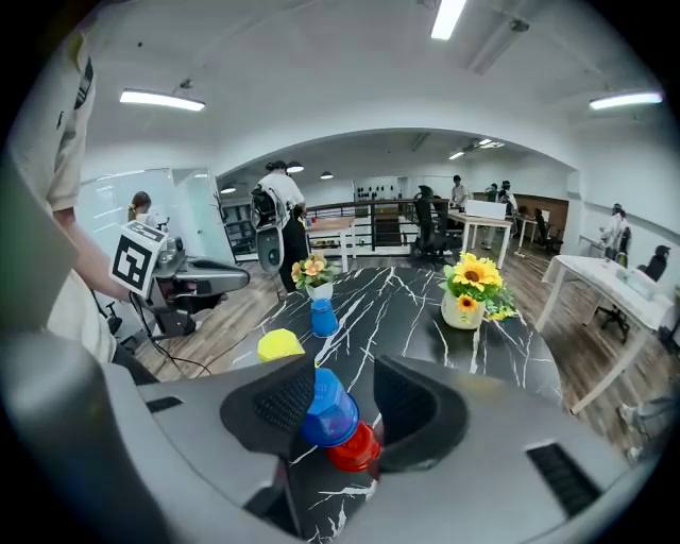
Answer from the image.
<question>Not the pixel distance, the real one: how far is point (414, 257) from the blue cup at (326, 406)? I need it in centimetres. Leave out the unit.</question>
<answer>279</answer>
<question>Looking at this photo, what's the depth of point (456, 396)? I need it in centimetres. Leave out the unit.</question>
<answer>5</answer>
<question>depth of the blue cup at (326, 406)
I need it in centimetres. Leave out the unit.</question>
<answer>11</answer>
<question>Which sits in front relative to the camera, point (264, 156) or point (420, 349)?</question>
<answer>point (420, 349)</answer>
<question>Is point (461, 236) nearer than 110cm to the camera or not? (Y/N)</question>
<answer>N.</answer>
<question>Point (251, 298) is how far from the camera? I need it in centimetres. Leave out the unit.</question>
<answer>211</answer>
